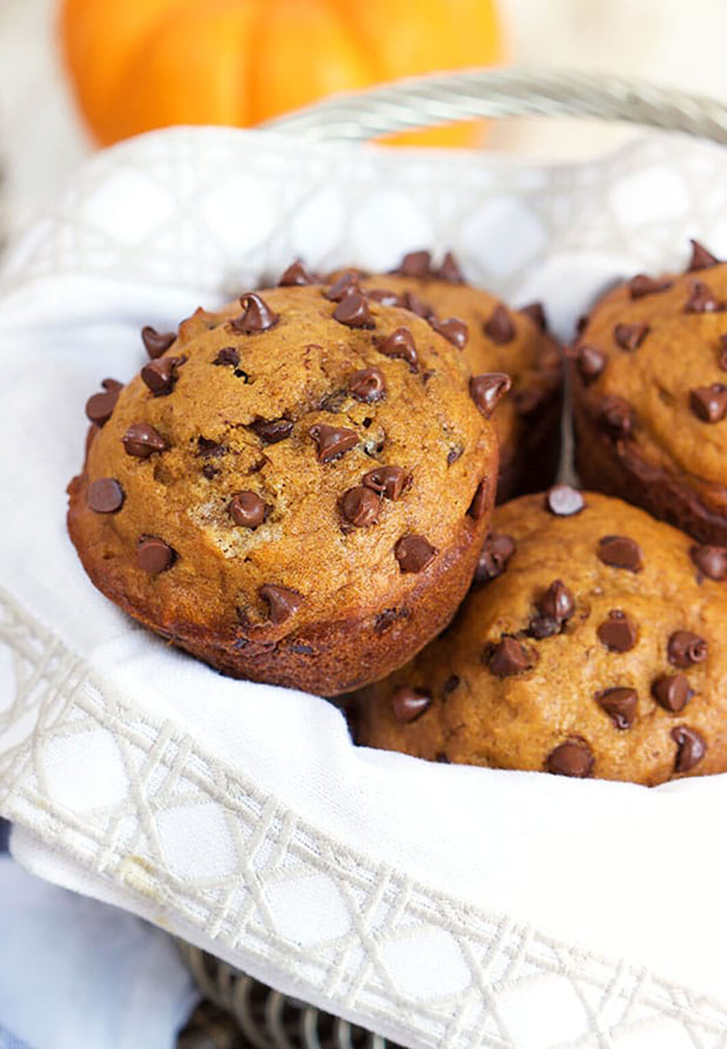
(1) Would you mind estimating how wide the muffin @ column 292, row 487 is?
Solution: About 0.072 meters
